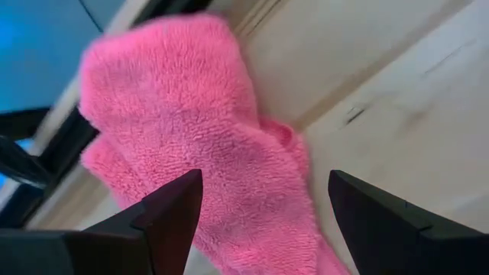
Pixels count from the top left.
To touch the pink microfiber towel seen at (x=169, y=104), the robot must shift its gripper 2in left, 1in up and 1in forward.
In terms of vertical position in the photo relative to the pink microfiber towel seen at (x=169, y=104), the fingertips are further down.
